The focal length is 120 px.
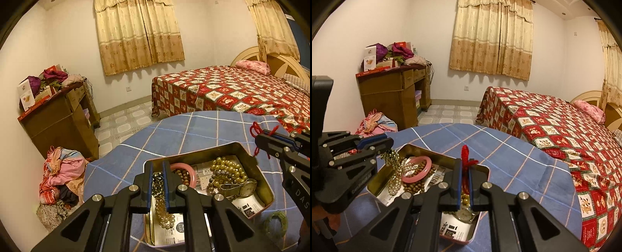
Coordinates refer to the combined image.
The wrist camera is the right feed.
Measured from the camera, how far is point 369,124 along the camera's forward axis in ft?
2.722

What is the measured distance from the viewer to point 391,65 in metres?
0.895

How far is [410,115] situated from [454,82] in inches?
45.96

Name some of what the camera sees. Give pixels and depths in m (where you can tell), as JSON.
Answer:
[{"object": "red patterned cover", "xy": [554, 131], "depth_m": 0.437}, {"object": "pink bangle", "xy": [416, 170]}, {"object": "red cord", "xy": [466, 155]}]

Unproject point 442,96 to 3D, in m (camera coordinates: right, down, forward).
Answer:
(-0.406, -0.681, 2.194)

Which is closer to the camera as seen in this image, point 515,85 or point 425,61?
point 425,61

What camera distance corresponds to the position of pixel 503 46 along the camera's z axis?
5.207 ft

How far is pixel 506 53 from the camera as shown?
1.631m

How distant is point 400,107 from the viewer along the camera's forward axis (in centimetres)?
102.0

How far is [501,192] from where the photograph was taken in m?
0.067

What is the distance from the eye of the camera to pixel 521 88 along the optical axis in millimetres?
2074

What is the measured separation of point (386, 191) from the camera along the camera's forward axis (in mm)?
188

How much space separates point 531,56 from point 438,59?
68.81 inches

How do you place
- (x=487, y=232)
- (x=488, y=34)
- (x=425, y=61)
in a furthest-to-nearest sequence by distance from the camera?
1. (x=488, y=34)
2. (x=425, y=61)
3. (x=487, y=232)

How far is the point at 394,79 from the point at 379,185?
100.9cm

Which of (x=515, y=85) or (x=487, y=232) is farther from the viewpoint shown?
(x=515, y=85)

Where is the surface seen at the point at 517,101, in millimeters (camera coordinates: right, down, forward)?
(409, -233, 815)

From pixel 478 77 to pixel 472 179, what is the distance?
218.9 cm
